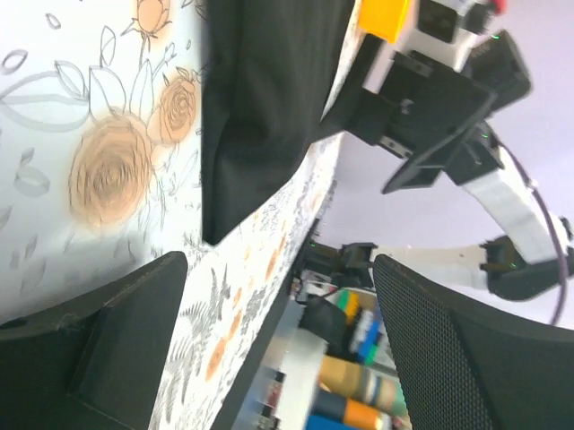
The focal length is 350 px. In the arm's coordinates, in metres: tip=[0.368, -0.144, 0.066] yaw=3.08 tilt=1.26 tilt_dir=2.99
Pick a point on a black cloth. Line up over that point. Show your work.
Black cloth: at (275, 48)
Going straight down, the gripper lands at: (163, 227)
Offset right in the image ≈ 0.073 m
Offset up in the image ≈ 0.050 m
Image right, in the arm's axes = (cos(yaw), sin(yaw)) = (cos(3.08), sin(3.08)) = (-0.998, 0.062)
Image up, in the arm's axes = (-sin(yaw), cos(yaw)) = (-0.062, -0.998)
Move = offset right * image right + offset up * image up = 0.073 * (-0.998, 0.062) + 0.050 * (-0.062, -0.998) = (-0.076, -0.045) m
Target = tip + move = (0.368, -0.144) + (-0.076, -0.045) = (0.292, -0.189) m
Length of the move = sqrt((-0.076)^2 + (-0.045)^2) = 0.088 m
Lined up before moving (within 0.02 m)? 0.088 >= 0.02, so no
